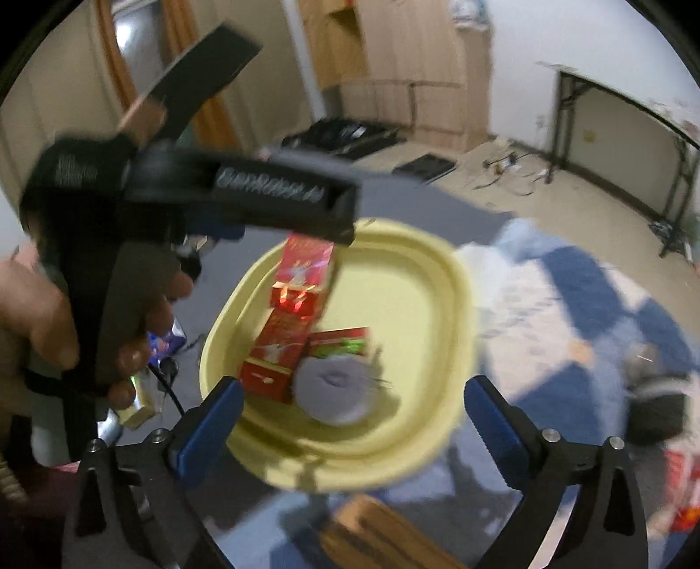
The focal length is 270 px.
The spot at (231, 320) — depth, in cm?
approximately 27.4 centimetres
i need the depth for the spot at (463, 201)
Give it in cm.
approximately 36.4 centimetres
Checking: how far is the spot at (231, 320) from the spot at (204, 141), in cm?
approximately 176.5 centimetres
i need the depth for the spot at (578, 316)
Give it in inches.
approximately 8.1 inches
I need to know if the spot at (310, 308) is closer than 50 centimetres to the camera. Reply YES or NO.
YES
